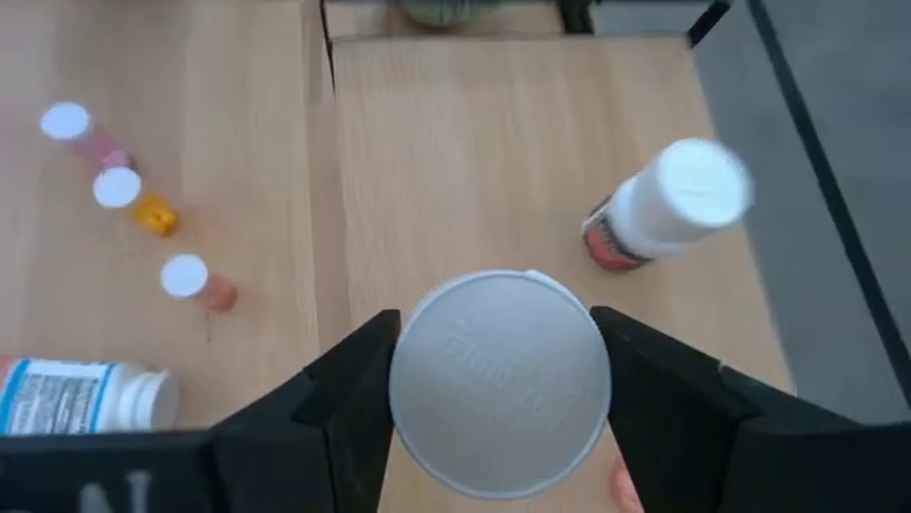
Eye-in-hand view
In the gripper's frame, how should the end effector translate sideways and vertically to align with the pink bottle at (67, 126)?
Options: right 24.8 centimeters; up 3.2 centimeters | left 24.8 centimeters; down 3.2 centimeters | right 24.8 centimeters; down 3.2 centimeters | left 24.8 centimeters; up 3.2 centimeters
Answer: left 24.8 centimeters; up 3.2 centimeters
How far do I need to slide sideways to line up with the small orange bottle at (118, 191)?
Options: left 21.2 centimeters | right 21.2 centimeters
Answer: left 21.2 centimeters
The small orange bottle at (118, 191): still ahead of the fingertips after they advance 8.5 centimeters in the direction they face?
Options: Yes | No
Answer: Yes
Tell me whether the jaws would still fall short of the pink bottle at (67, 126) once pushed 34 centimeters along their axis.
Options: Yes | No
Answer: No
